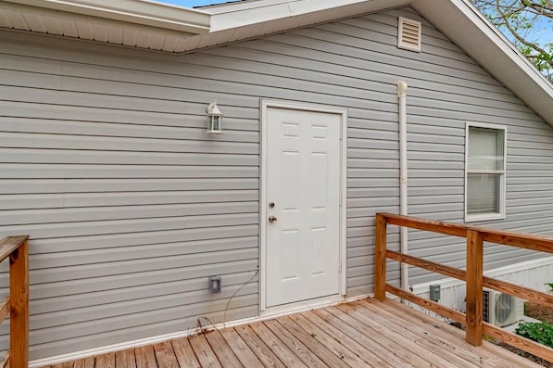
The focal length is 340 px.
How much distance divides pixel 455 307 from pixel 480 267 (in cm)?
215

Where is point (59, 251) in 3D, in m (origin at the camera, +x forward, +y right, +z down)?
(2.58, -1.65, 0.51)

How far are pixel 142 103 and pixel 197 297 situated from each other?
174 centimetres

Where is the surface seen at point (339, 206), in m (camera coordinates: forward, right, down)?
(3.73, 0.69, 0.24)

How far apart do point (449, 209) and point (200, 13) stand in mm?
3908

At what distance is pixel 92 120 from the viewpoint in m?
2.65

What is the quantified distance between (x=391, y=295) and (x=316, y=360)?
1.81 meters

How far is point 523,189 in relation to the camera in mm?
5369

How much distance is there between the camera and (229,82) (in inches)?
123

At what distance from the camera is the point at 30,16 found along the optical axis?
2.17m

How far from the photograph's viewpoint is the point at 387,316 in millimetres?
3440

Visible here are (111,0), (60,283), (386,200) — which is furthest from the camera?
(386,200)

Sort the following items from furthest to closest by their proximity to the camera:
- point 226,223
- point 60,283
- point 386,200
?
point 386,200 → point 226,223 → point 60,283

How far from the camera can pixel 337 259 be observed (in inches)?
147

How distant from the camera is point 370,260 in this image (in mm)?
3939

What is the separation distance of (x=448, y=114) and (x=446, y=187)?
0.97m

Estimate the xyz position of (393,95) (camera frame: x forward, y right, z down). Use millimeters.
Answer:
(4054, 1391, -1060)

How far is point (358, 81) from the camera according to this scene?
12.6 ft

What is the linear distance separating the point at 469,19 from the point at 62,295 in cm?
510

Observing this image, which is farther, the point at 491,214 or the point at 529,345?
the point at 491,214

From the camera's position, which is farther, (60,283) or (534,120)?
(534,120)

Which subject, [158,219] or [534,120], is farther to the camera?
[534,120]

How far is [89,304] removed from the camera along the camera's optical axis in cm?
267
